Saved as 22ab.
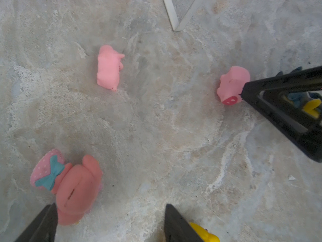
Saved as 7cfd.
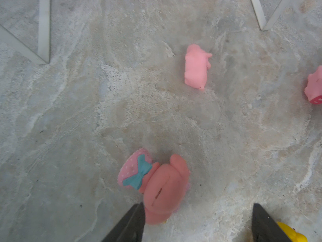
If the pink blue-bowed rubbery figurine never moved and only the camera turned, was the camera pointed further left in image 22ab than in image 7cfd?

no

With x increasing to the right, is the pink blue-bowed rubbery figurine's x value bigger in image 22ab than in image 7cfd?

no

